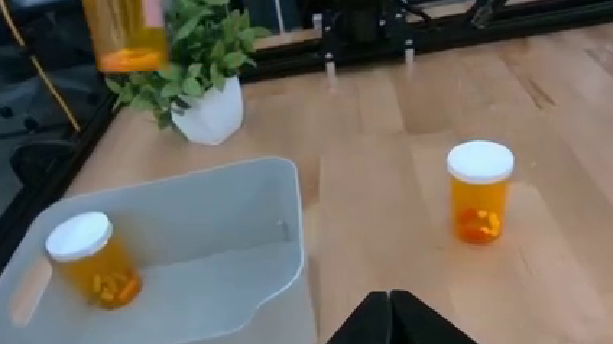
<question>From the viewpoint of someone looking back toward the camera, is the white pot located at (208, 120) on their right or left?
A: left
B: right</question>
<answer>B</answer>
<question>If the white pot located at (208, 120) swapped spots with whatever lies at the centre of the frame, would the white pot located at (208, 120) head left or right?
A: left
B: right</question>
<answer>B</answer>
